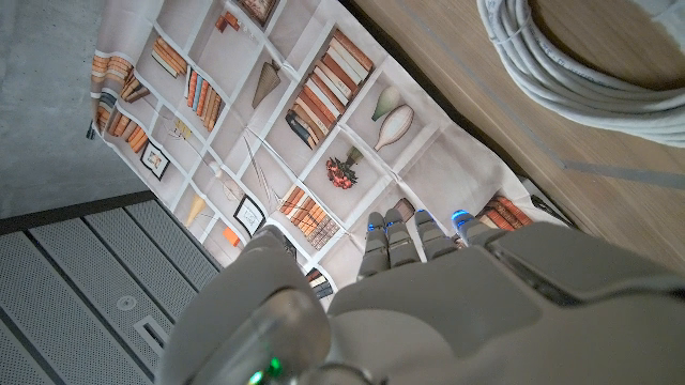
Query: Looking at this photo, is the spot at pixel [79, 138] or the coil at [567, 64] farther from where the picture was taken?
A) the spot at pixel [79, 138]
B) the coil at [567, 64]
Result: A)
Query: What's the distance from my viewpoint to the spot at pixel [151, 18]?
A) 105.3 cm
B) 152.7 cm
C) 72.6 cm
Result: C)
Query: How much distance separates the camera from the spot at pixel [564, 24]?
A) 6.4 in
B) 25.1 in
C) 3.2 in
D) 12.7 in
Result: A)
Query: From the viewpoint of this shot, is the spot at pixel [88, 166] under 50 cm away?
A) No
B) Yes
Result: A)
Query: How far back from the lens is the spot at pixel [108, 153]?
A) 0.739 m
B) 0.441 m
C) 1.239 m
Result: C)
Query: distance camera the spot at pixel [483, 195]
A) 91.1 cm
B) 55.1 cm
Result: B)
